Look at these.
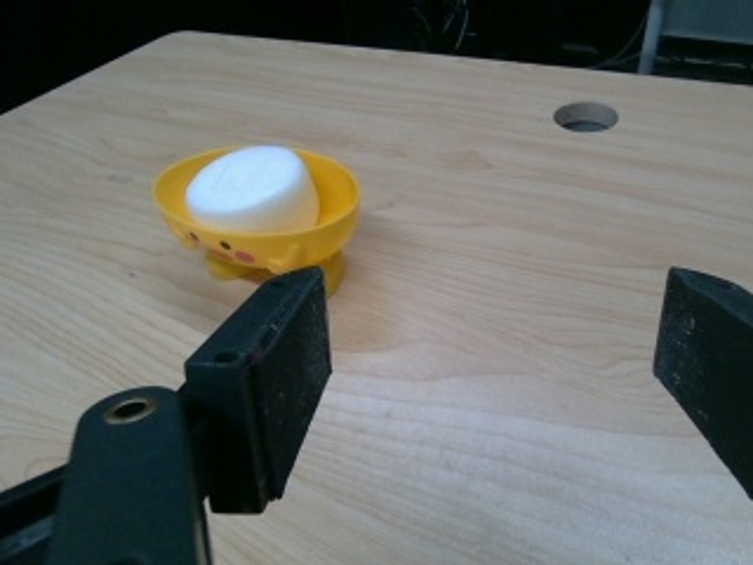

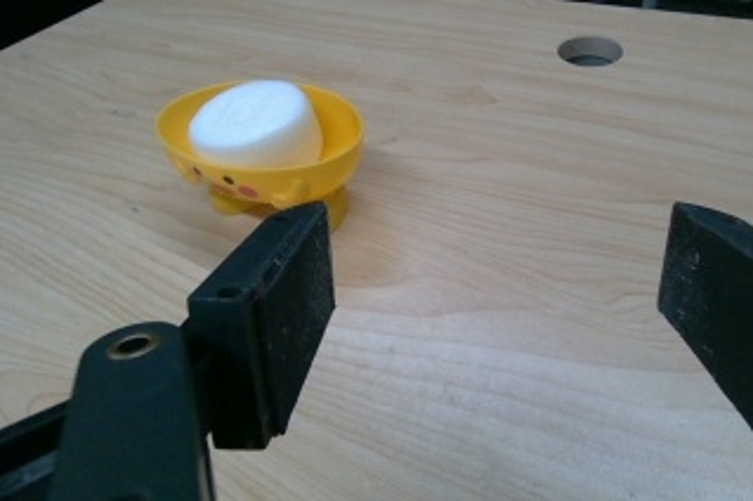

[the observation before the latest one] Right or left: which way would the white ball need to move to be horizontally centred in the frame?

right

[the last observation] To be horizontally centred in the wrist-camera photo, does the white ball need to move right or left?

right

